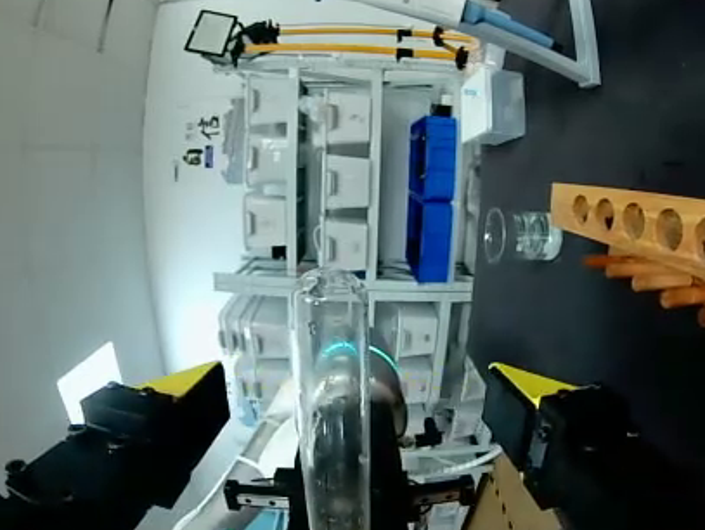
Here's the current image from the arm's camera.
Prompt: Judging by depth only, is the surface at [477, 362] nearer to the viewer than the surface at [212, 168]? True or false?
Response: True

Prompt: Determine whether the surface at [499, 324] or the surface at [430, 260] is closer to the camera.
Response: The surface at [499, 324]

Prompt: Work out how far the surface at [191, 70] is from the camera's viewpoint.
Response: ~2.2 meters

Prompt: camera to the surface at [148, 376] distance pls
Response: ~2.5 meters

